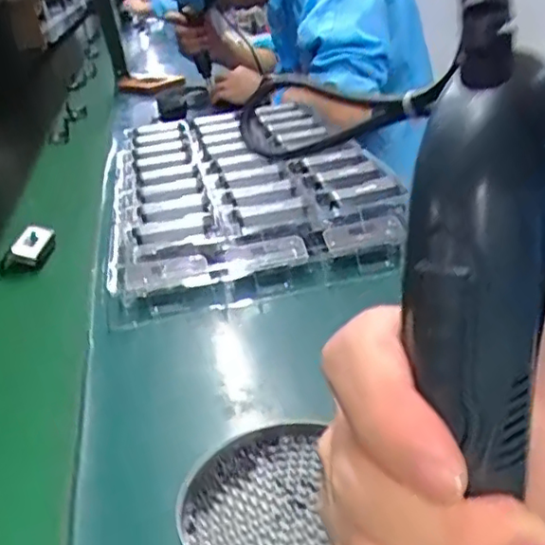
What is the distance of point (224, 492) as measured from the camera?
0.343 metres

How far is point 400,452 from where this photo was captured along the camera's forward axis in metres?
0.153

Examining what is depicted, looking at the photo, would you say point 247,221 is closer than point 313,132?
Yes

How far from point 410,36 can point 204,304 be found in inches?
30.04

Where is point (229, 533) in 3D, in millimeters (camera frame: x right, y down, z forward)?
(-22, 133, 319)

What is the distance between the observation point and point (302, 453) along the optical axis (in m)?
0.364

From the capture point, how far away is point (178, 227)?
581 mm

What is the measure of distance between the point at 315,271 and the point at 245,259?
0.065 meters

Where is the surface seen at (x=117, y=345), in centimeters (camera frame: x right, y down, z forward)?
(-12.7, 6.0, 51.2)

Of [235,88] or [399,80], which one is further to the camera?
[235,88]

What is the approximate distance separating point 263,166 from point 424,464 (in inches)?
23.14

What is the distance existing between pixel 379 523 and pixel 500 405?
45 mm

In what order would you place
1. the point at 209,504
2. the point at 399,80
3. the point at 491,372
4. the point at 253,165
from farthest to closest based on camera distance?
1. the point at 399,80
2. the point at 253,165
3. the point at 209,504
4. the point at 491,372

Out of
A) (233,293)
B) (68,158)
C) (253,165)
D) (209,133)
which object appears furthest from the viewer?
(68,158)

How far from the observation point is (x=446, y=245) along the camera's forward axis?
0.490 feet

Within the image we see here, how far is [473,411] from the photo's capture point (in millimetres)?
157

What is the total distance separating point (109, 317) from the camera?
0.536m

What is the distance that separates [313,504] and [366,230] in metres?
0.312

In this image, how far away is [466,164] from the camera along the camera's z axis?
15.4 cm

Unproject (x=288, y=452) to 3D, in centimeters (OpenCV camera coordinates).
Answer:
(0.9, 10.5, 36.6)

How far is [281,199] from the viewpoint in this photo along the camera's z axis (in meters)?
0.615

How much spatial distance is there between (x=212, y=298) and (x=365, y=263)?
0.466 feet

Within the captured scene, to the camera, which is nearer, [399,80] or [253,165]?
[253,165]
